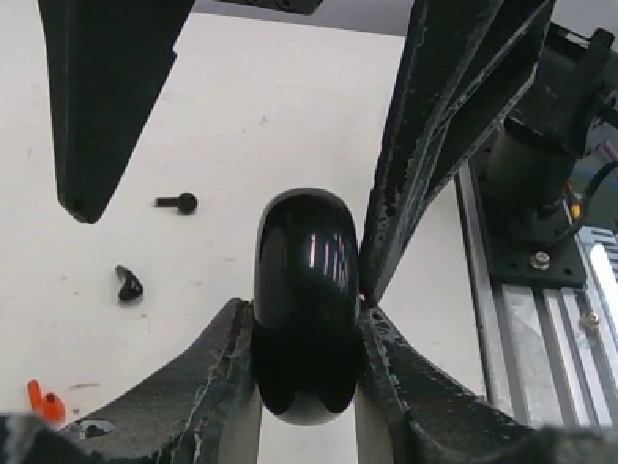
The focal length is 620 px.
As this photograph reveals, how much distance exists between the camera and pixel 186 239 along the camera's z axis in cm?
44.0

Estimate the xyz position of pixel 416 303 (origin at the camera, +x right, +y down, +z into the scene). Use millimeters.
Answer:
(72, 48, 415)

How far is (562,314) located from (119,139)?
0.357 m

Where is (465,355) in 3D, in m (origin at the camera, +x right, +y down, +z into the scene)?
(0.099, 0.078, 0.388)

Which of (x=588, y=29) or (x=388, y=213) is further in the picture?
(x=588, y=29)

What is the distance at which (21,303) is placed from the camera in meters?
0.385

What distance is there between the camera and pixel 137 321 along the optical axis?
0.384 m

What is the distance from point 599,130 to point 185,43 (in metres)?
0.415

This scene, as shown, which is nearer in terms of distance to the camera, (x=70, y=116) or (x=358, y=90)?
(x=70, y=116)

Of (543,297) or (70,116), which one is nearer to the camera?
(70,116)

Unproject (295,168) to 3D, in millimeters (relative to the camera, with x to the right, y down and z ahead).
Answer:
(-11, -52, 511)

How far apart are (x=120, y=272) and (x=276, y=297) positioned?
312mm

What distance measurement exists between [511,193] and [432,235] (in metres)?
0.072

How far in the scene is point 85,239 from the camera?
16.95 inches

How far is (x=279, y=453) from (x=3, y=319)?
0.188 m

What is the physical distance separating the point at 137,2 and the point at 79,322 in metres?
0.270

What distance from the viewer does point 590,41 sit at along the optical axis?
0.392 m

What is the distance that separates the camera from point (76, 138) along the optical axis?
0.469 ft

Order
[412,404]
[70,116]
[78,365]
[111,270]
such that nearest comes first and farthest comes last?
[412,404]
[70,116]
[78,365]
[111,270]

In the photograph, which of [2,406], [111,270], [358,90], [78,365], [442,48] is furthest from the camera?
[358,90]

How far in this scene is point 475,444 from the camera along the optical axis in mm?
67

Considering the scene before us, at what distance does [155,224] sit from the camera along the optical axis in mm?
448

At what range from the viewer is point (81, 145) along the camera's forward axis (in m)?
0.145
